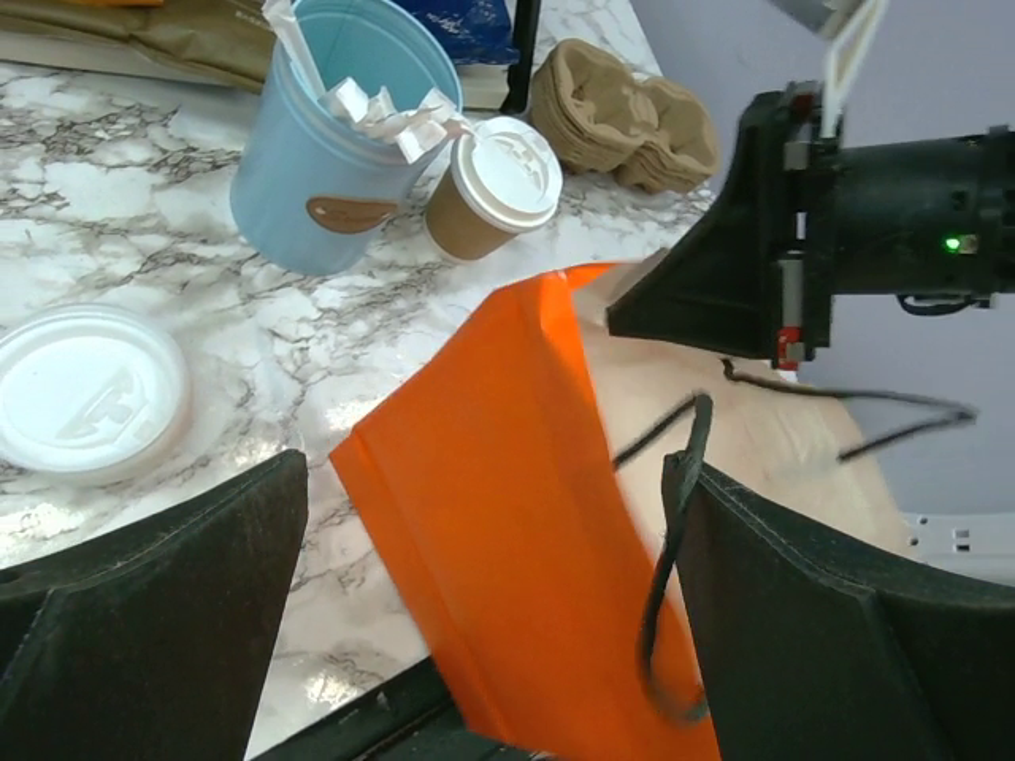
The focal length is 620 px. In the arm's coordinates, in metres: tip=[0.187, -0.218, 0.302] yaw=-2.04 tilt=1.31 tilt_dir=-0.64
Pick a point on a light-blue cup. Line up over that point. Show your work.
Light-blue cup: pixel (319, 186)
Spot straight below the gripper: (250, 569)
Gap right in the picture: about -0.013 m (measured parallel to the ground, though from here the point appears right of the landing spot)
Gap up in the picture: about 0.205 m
Picture right, in the arm's axes = (cos(yaw), sin(yaw)) = (cos(-2.04), sin(-2.04)) = (-0.452, -0.892)
Picture up, in the arm's axes = (-sin(yaw), cos(yaw)) = (0.892, -0.452)
Move = gap right * picture right + gap up * picture up = -0.013 * (-0.452, -0.892) + 0.205 * (0.892, -0.452) = (0.189, -0.081) m
New position = tip + move = (0.187, -0.218) + (0.189, -0.081) = (0.376, -0.299) m
Length of the move = sqrt(0.189^2 + (-0.081)^2) = 0.206 m
Lined up to begin with (within 0.02 m)? 0.206 >= 0.02, so no
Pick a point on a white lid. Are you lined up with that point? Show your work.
White lid: pixel (92, 379)
Spot straight below the gripper: (250, 569)
Gap right in the picture: about -0.101 m
Gap up in the picture: about 0.086 m
Picture right, in the arm's axes = (cos(yaw), sin(yaw)) = (cos(-2.04), sin(-2.04)) = (-0.452, -0.892)
Picture up, in the arm's axes = (-sin(yaw), cos(yaw)) = (0.892, -0.452)
Move = gap right * picture right + gap up * picture up = -0.101 * (-0.452, -0.892) + 0.086 * (0.892, -0.452) = (0.122, 0.051) m
New position = tip + move = (0.187, -0.218) + (0.122, 0.051) = (0.309, -0.167) m
Length of the move = sqrt(0.122^2 + 0.051^2) = 0.132 m
Lined up (within 0.02 m)? 0.132 >= 0.02, so no
